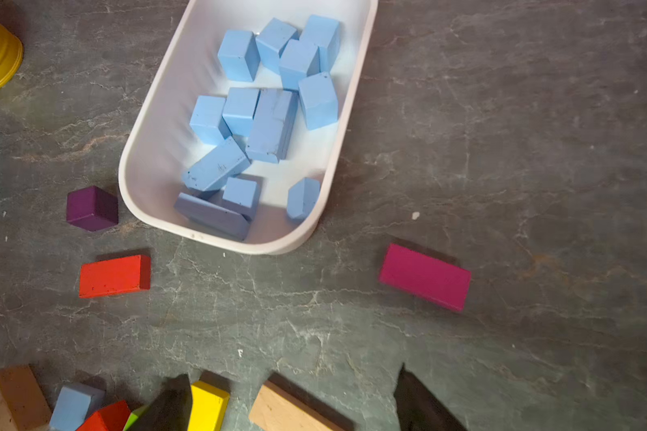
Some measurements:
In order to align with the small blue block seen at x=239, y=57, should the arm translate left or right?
left
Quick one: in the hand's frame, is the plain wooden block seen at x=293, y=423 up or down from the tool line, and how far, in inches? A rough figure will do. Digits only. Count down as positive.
4
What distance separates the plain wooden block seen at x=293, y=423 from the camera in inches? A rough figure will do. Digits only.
8
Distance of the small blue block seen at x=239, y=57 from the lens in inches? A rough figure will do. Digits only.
10
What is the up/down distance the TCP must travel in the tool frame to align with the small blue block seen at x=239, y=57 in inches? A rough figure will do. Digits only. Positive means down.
-5
